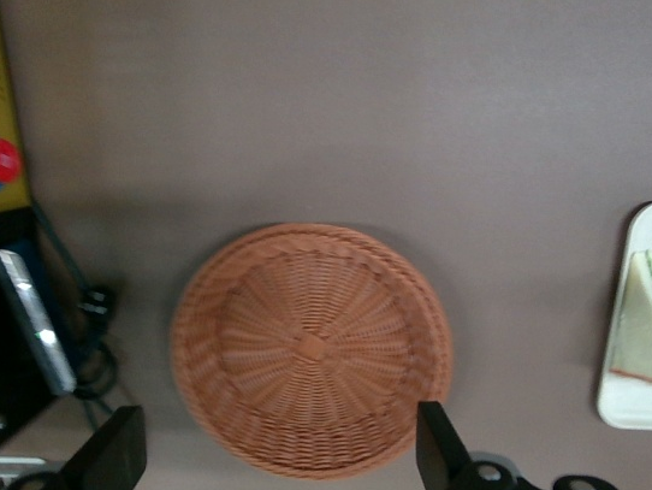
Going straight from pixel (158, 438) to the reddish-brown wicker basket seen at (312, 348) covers 24.3 cm.
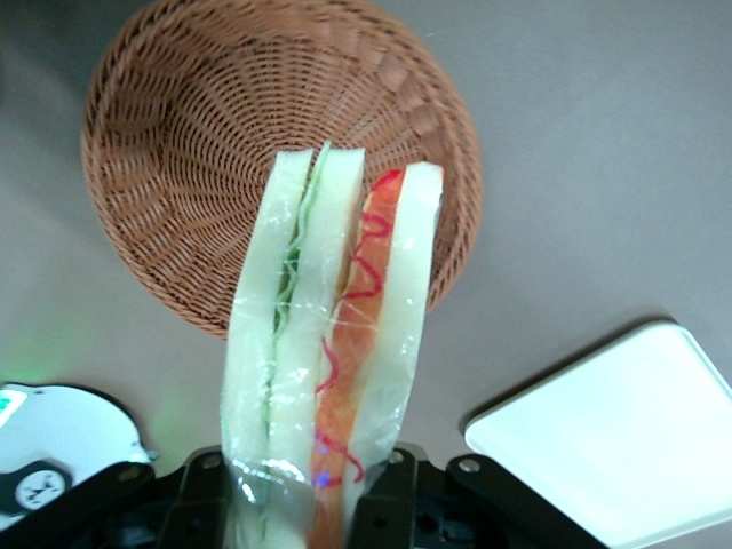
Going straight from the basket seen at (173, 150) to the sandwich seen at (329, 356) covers 31.0 cm.
